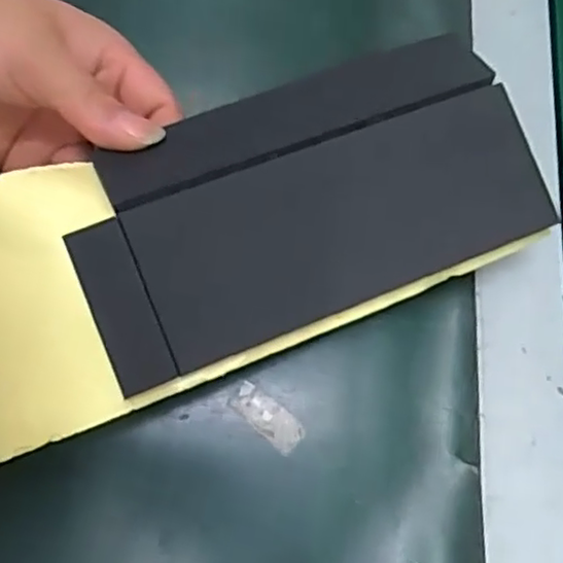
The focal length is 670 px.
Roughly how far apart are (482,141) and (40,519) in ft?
0.76

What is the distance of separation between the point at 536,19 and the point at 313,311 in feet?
0.69

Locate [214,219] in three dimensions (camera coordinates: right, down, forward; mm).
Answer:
(-24, -22, 240)

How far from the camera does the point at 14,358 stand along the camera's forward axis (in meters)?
0.24

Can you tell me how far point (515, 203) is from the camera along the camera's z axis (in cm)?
26.9

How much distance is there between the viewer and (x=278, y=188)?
24.5 centimetres

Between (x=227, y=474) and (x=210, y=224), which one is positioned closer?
(x=210, y=224)

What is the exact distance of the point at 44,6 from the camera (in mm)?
245

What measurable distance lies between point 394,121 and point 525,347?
0.12 metres

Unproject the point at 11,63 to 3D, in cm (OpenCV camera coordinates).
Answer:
(-9.5, -7.7, 23.1)

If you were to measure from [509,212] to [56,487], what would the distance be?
0.21 meters

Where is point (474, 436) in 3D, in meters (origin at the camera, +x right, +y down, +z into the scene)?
(0.079, 0.064, 0.283)

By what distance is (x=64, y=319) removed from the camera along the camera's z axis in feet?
0.76

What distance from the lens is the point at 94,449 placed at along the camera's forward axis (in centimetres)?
27.1

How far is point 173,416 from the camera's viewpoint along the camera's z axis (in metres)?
0.27

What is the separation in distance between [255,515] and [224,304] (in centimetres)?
9.3

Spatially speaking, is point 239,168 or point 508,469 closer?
point 239,168

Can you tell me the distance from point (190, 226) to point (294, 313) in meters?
0.05

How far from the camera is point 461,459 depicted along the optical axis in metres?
0.28

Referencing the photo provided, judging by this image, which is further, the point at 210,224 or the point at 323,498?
the point at 323,498

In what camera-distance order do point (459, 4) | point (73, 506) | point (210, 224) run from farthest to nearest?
point (459, 4) → point (73, 506) → point (210, 224)

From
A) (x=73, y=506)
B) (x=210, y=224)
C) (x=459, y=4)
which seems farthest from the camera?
(x=459, y=4)

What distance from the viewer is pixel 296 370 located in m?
0.29
